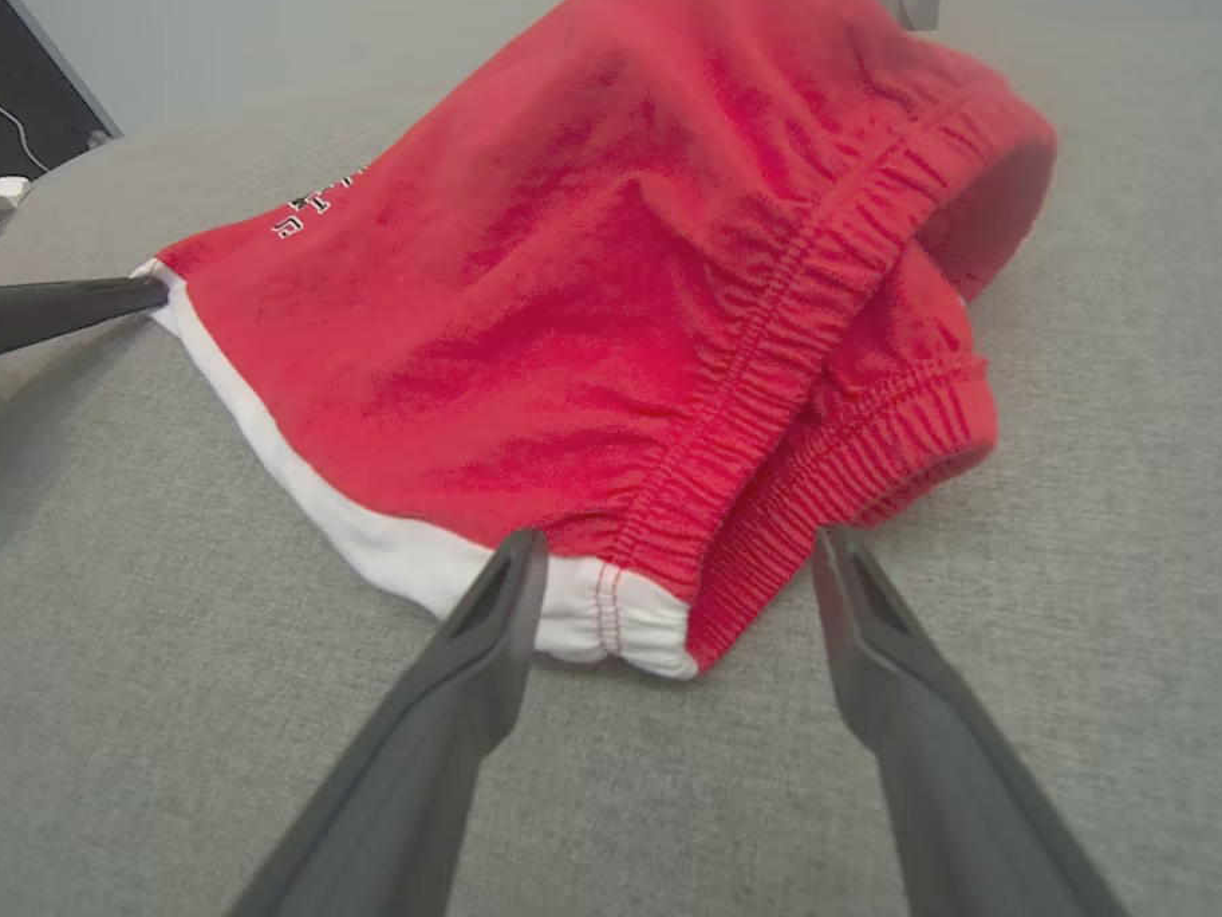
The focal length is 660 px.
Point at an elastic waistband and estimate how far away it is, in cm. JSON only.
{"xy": [780, 355], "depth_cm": 12.2}
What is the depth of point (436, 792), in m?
0.067
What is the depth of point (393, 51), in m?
0.692
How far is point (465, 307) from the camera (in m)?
0.158
